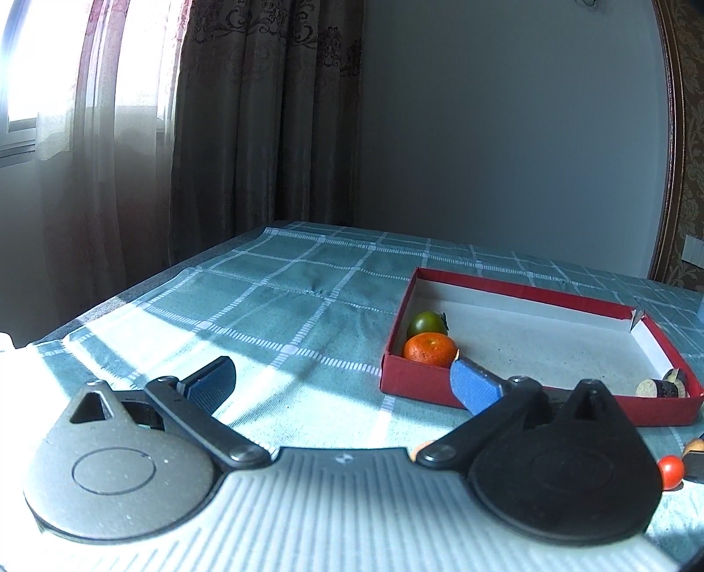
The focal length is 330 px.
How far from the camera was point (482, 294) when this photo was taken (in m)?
0.360

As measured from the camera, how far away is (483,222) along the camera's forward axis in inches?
45.52

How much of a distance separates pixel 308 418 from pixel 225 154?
0.778 m

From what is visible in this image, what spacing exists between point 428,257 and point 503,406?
46.1cm

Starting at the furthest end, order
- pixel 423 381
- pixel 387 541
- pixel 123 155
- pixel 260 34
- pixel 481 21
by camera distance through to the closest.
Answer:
pixel 481 21 > pixel 260 34 > pixel 123 155 > pixel 423 381 > pixel 387 541

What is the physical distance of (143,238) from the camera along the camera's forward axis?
0.675 meters

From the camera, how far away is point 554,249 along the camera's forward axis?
1.040 m

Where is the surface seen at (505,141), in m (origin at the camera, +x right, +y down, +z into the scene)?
(0.590, -0.504, 1.020)

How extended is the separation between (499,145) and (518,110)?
0.163 m

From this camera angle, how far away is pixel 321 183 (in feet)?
3.928

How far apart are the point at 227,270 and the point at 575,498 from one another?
1.419 feet

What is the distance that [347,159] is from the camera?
128.6 centimetres

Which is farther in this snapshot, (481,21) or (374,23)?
(374,23)

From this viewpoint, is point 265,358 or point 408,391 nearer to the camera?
point 408,391

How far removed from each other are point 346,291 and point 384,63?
1.184 metres

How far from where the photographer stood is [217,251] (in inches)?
19.66

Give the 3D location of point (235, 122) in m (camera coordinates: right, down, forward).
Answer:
(-0.291, -0.419, 0.777)

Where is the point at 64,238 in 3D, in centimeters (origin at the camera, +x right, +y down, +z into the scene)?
(-59.6, -8.7, 50.5)

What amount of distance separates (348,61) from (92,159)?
1065 millimetres

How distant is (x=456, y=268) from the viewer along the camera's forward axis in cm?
49.2

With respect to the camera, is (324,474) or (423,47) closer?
(324,474)

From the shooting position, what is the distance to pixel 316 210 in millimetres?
1224

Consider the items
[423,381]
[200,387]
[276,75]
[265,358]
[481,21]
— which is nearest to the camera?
[200,387]
